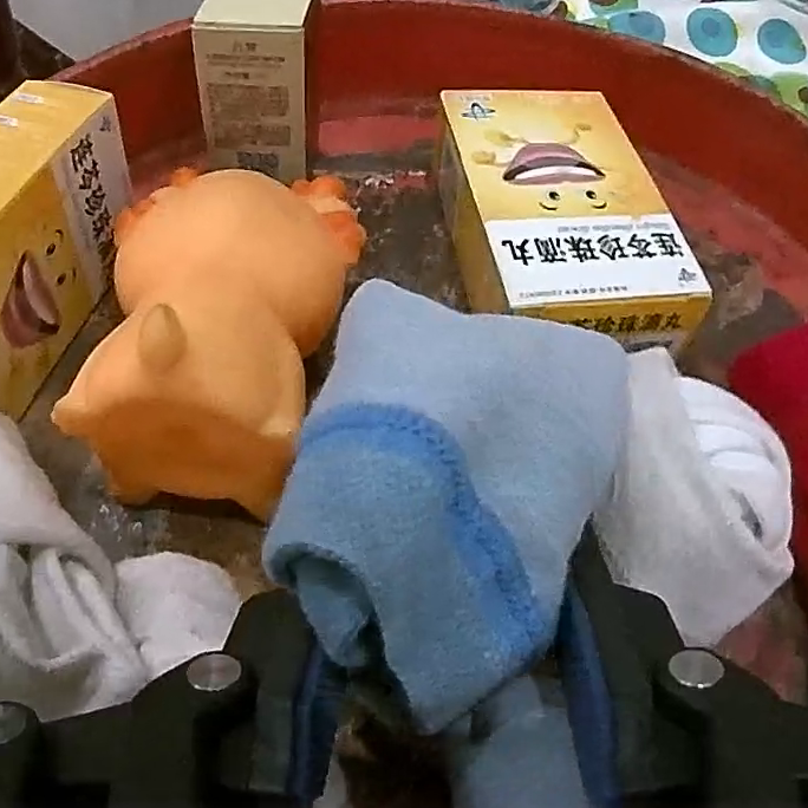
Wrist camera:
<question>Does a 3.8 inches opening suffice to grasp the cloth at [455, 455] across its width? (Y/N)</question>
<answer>Y</answer>
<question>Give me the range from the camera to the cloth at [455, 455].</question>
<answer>around 9.3 centimeters</answer>
